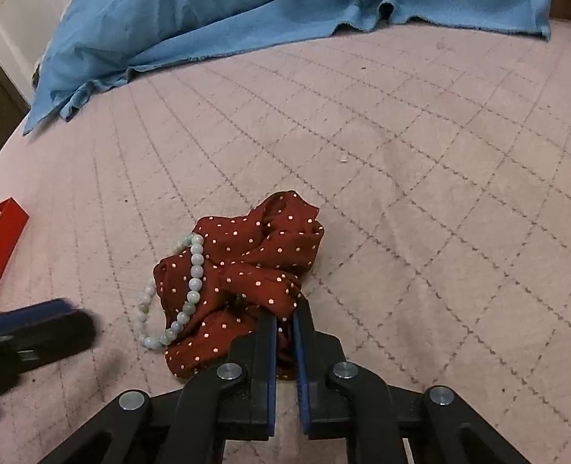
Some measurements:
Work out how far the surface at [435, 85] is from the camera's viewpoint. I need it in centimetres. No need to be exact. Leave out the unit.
21
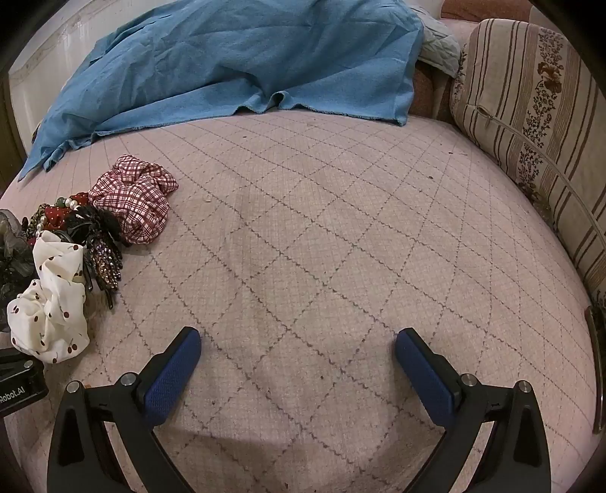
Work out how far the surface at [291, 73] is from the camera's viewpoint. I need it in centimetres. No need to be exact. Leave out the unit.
31
